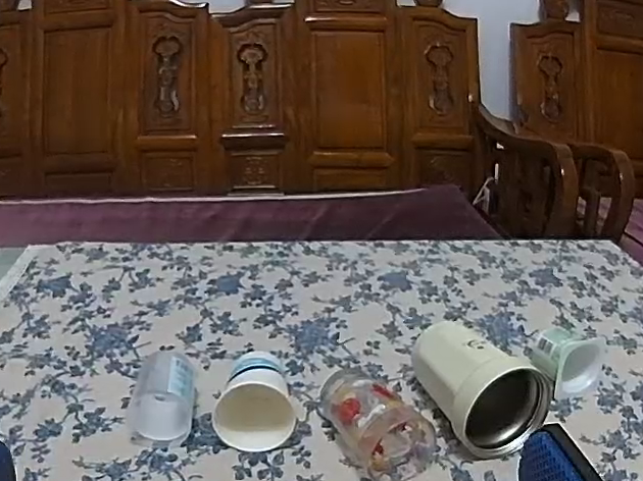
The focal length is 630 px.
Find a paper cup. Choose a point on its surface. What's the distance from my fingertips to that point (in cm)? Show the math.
Where the fingertips would meet: pixel (268, 421), depth ≈ 13.1 cm
Paper cup: pixel (253, 413), depth ≈ 53.2 cm
Ahead = object depth − fingertip depth = 53.2 − 13.1 = 40.1 cm
Right of the fingertips ≈ -1.4 cm
Down from the fingertips ≈ 10.0 cm
Straight-line distance = √(ahead² + right² + down²) = √(40.1² + (-1.4)² + 10.0²) = 41.4 cm
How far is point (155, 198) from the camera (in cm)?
155.4
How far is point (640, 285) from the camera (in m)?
0.833
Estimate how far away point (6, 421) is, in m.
0.566
